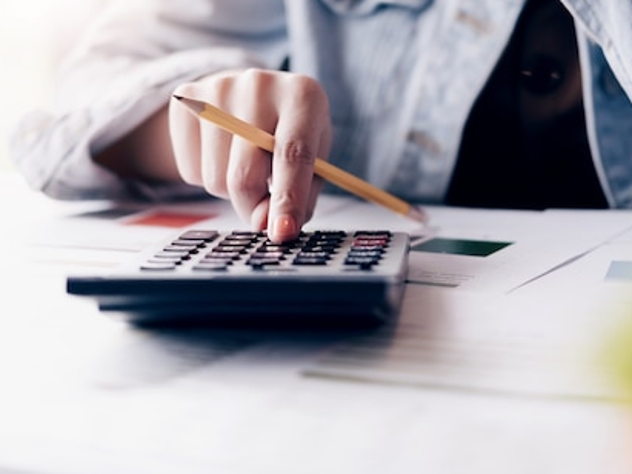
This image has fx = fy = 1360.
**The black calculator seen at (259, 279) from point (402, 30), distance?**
Roughly 0.425 m in a straight line.

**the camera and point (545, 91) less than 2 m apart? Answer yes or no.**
Yes.

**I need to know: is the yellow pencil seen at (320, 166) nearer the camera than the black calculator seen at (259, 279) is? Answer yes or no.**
No.

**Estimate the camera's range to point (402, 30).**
I'd say 0.965 m.

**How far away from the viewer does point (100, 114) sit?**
0.861 m, roughly.

